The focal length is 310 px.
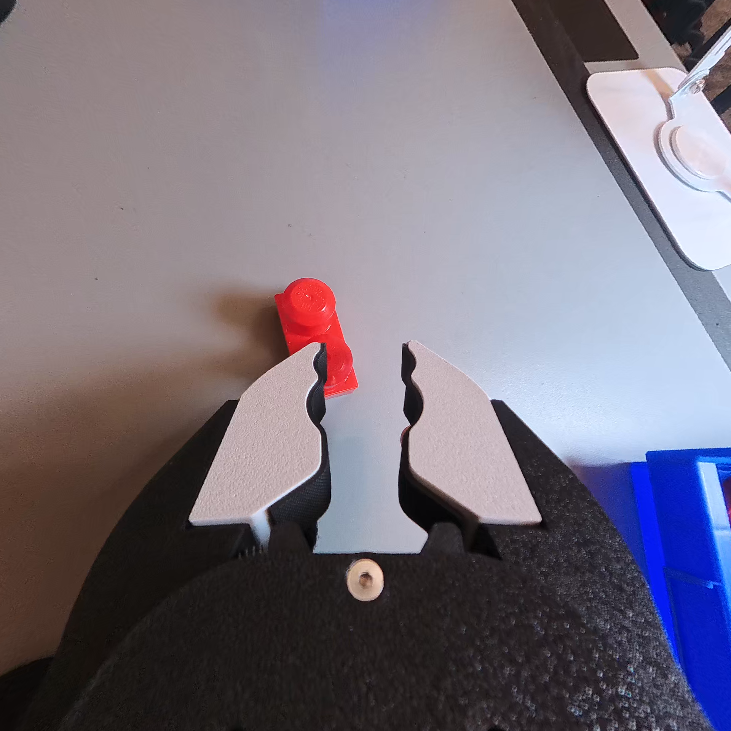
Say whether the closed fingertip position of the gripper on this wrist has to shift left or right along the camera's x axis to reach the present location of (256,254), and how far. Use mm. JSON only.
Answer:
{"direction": "left", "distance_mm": 69}

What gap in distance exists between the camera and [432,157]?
0.804 feet

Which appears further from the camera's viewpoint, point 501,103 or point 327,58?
point 501,103

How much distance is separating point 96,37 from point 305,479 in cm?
33.4

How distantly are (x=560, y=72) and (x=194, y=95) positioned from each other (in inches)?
13.45

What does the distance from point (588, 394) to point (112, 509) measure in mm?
297

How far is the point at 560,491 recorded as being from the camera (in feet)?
0.22

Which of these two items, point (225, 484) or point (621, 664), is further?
point (225, 484)

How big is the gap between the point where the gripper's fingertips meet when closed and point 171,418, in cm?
11.2

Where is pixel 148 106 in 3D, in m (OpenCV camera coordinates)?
(-0.145, -0.174, 0.205)

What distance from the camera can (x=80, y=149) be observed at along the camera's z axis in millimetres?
189

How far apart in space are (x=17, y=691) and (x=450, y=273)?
0.964ft

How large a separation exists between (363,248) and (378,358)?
0.08m

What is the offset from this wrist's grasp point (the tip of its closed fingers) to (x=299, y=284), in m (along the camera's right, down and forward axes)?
(-0.033, -0.032, 0.010)

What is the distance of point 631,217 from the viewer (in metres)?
0.28

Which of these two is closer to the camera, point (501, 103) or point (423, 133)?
point (423, 133)

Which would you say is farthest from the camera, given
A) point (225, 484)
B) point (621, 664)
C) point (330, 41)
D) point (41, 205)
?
point (330, 41)

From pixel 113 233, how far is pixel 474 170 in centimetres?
26.1

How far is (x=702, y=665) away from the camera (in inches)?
6.04

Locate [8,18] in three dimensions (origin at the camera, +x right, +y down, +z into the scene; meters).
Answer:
(-0.233, -0.227, 0.200)

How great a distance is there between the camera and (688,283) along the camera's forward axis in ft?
0.88

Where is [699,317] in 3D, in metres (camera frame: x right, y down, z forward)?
(0.285, -0.041, 0.262)

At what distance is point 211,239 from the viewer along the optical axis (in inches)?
7.58

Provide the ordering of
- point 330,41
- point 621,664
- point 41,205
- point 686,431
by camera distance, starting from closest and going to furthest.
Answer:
1. point 621,664
2. point 41,205
3. point 686,431
4. point 330,41

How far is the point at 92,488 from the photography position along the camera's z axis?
5.90 inches

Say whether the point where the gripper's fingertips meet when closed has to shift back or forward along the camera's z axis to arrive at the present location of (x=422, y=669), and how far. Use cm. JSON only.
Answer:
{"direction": "back", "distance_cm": 10.3}

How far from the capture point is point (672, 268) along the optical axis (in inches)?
10.63
